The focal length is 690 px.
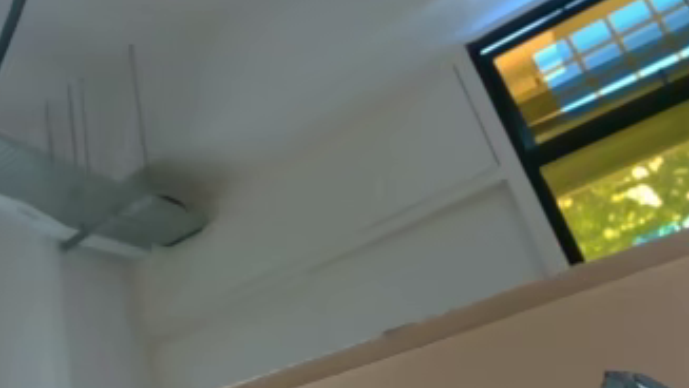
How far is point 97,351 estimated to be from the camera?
2790 millimetres

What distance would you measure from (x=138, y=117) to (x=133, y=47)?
1.002 feet

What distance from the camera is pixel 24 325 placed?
2.731 meters

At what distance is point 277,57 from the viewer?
2.768 meters

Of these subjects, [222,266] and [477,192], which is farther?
[222,266]

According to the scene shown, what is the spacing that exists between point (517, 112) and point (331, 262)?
945 mm

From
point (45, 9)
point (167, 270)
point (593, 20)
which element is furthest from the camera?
point (167, 270)

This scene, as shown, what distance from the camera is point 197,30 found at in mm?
2786

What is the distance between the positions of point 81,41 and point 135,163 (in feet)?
1.823

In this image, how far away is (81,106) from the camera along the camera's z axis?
298.1 cm

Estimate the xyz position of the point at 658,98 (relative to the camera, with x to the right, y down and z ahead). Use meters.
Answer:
(1.155, -0.361, 2.628)

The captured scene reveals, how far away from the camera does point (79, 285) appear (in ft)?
9.394

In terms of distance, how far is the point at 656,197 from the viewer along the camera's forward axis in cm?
258.5

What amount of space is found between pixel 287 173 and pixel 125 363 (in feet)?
3.493

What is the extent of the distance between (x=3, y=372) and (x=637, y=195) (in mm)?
2556

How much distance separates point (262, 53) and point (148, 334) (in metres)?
1.338

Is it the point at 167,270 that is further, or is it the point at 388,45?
the point at 167,270

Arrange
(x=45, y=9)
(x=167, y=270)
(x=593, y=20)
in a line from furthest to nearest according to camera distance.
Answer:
(x=167, y=270) > (x=593, y=20) > (x=45, y=9)

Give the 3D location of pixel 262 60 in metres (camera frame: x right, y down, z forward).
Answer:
(-0.345, -0.555, 2.784)

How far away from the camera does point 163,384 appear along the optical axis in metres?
2.902

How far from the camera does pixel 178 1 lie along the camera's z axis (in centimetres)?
262.0

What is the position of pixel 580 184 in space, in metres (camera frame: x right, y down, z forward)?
(0.886, -0.041, 2.692)
